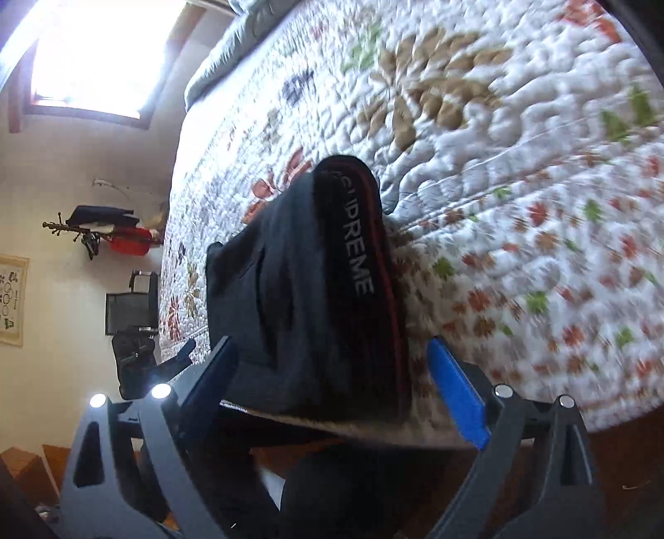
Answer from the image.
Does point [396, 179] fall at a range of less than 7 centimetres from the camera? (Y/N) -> N.
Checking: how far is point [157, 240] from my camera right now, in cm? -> 216.5 centimetres.
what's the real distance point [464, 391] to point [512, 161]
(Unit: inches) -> 4.9 inches.
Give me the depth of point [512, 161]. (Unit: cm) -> 10.9 centimetres.
